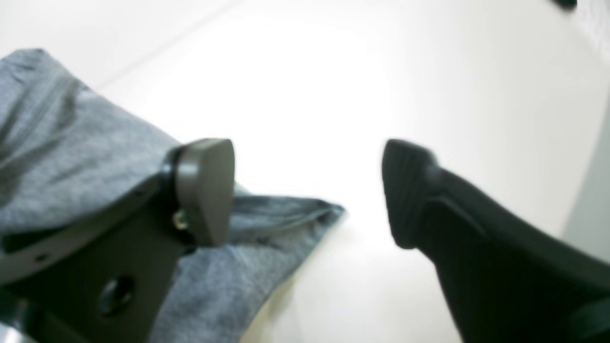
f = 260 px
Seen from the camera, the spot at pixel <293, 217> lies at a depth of 22 centimeters.
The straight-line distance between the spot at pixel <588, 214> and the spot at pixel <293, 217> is 31 centimeters.
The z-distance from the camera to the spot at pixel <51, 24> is 23 centimeters.
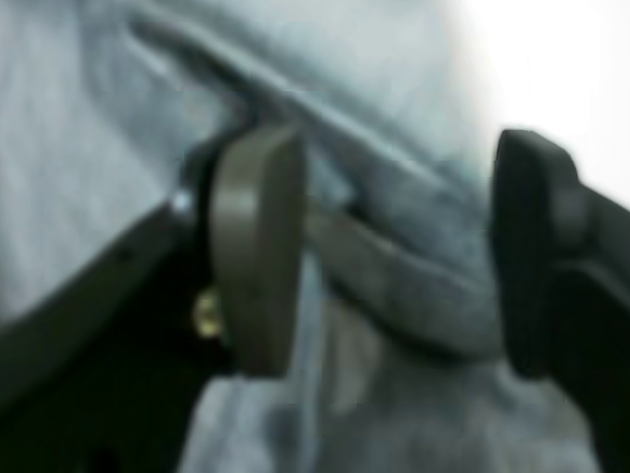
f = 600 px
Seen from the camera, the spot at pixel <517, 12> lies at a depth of 15 centimeters.
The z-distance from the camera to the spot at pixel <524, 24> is 15 centimeters.
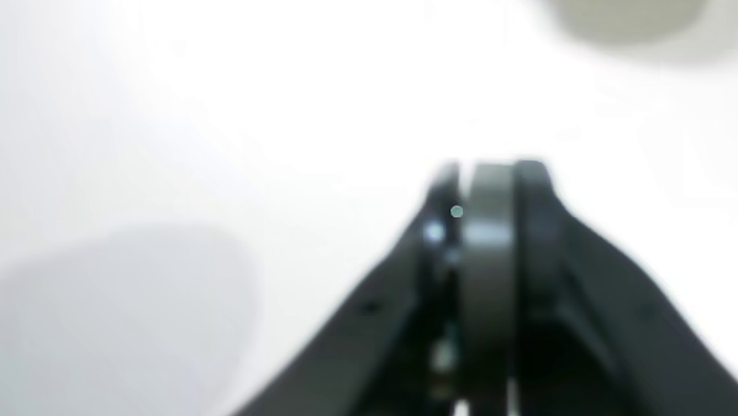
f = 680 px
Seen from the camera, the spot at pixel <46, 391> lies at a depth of 15 centimeters.
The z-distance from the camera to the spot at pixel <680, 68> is 18 centimeters.
